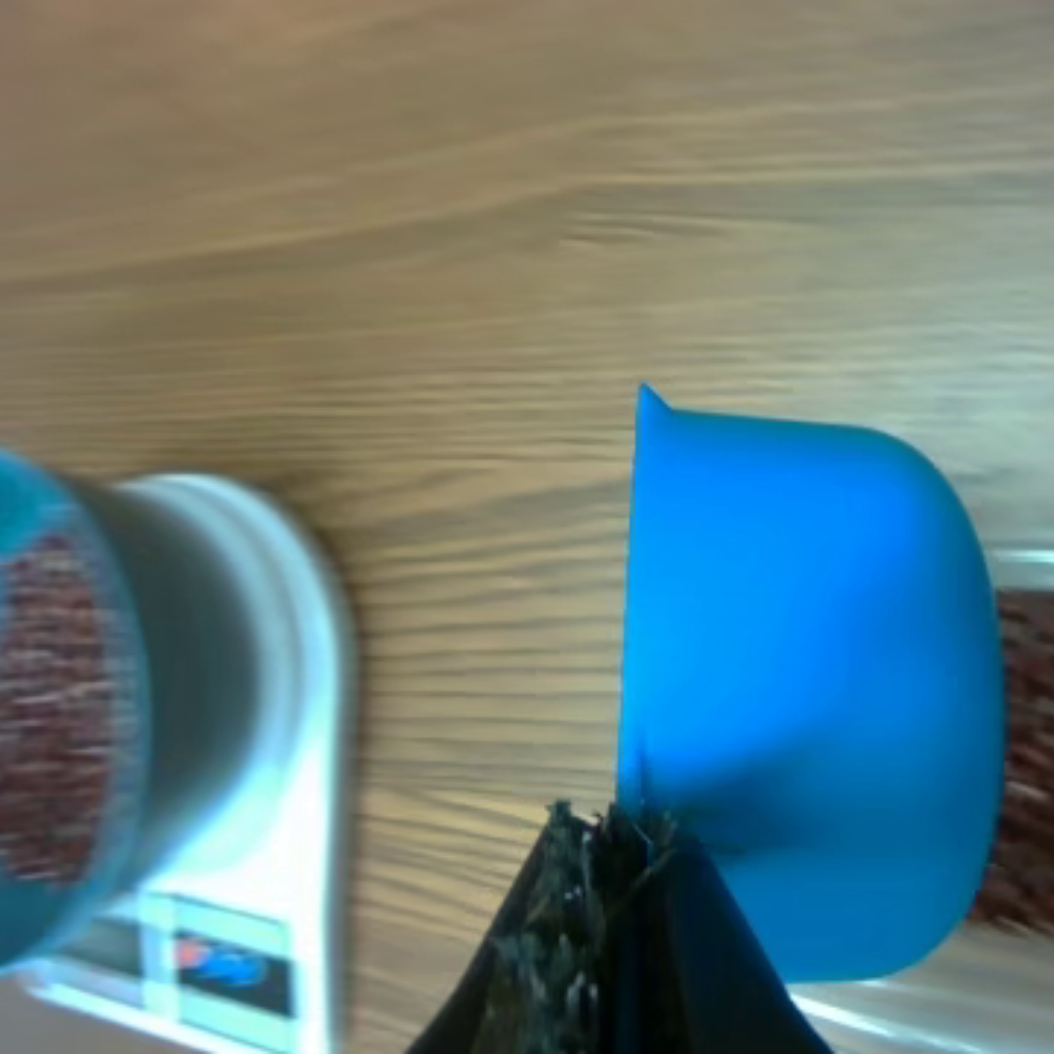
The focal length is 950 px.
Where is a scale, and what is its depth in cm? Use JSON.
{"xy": [200, 964], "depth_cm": 36.3}
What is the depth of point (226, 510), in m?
0.35
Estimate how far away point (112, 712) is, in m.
0.35
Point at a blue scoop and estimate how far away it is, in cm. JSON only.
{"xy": [812, 677], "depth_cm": 10.5}
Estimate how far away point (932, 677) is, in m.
0.11
